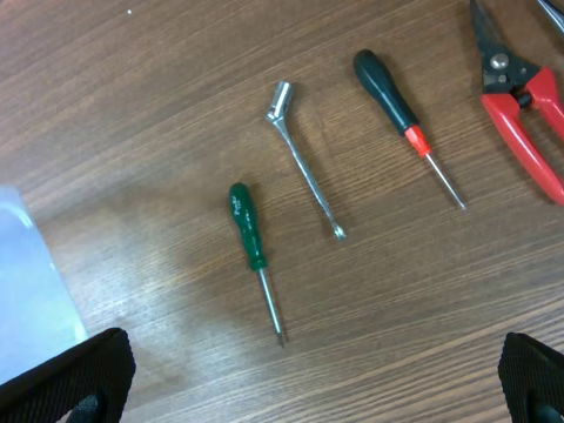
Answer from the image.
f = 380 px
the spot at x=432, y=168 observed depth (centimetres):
28.6
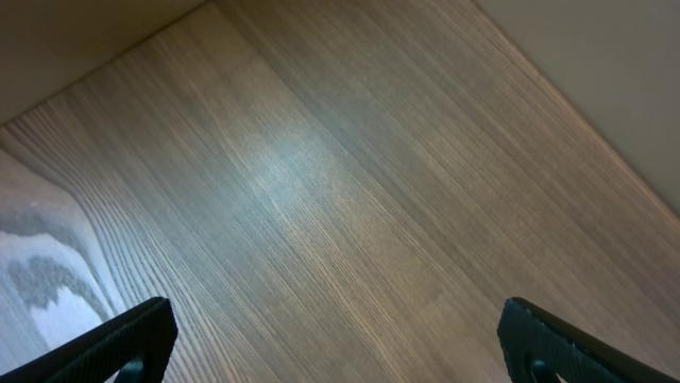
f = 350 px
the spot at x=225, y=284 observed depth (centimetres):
38.2
